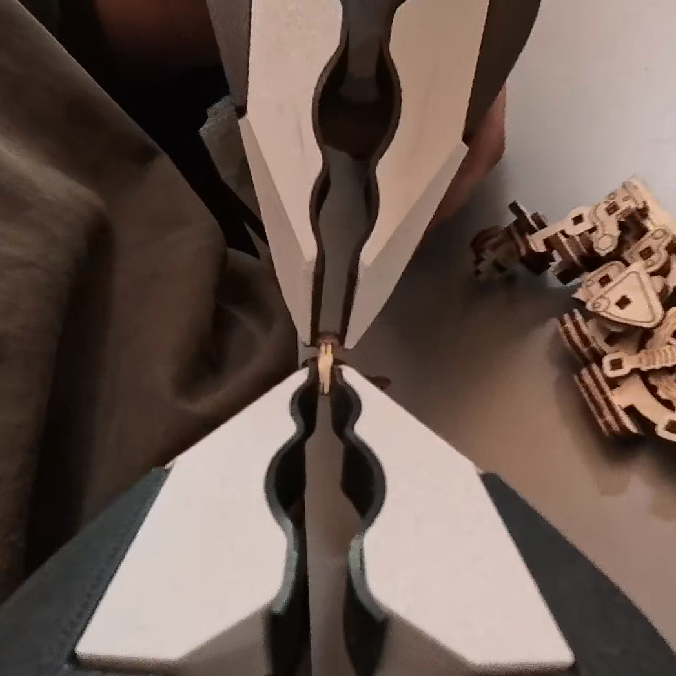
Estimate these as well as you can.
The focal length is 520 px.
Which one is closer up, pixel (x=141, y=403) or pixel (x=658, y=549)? pixel (x=658, y=549)
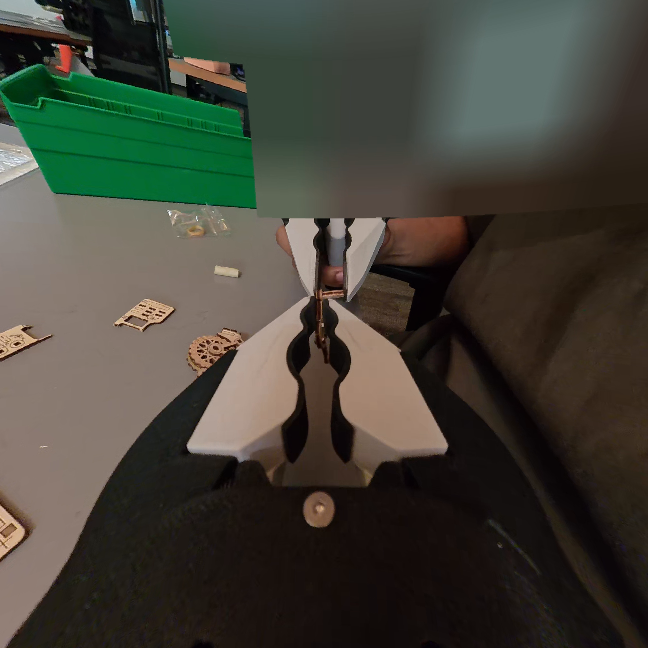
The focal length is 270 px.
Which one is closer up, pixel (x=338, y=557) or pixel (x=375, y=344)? pixel (x=338, y=557)
